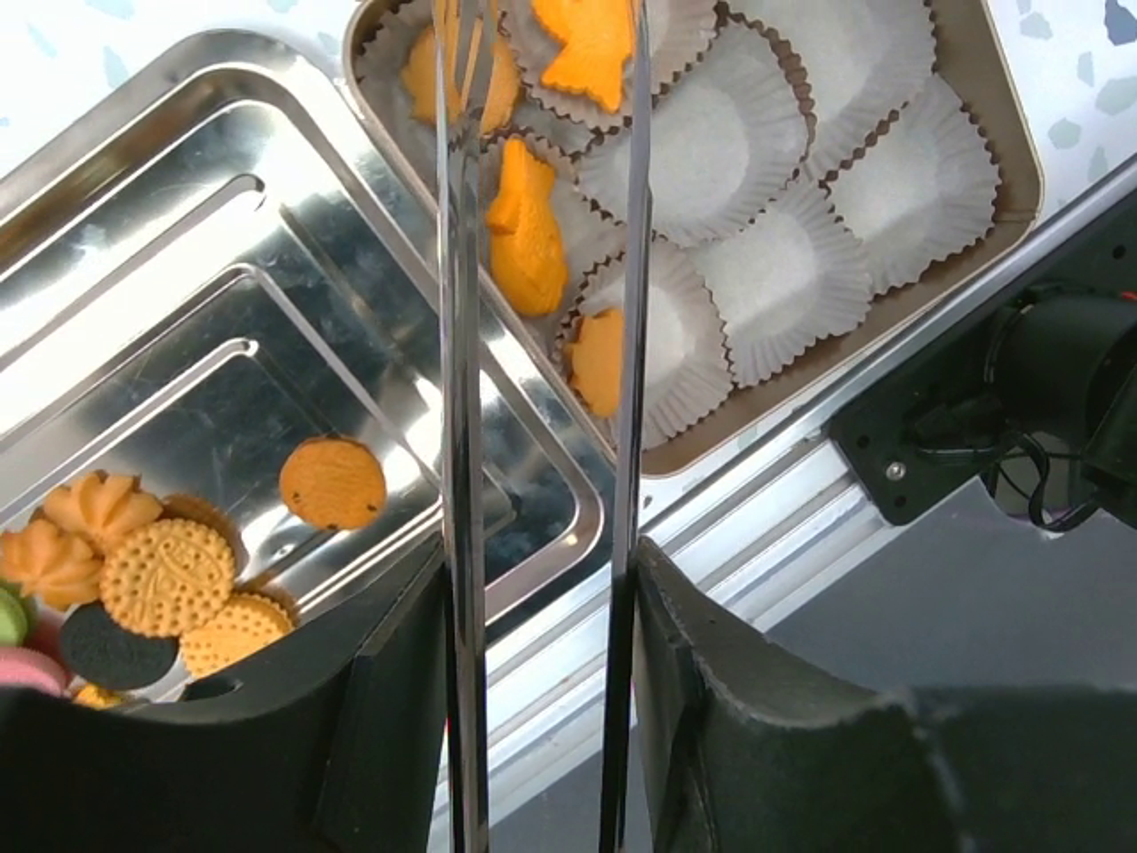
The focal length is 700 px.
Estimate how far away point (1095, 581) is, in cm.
38.2
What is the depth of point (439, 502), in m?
0.312
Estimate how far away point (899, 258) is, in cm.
28.5
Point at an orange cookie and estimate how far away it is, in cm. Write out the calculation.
Position in the image: (333, 487)
Edge pixels: (279, 483), (384, 483)
Apparent span = 384 − 279 = 105 px
True span ≈ 4.3 cm
Distance = focal length × true span / apparent span = 700 × 4.3 / 105 = 28.7 cm
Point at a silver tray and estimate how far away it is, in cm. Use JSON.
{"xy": [219, 294], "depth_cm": 26.7}
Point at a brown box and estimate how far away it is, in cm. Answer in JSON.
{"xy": [969, 54], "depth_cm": 23.9}
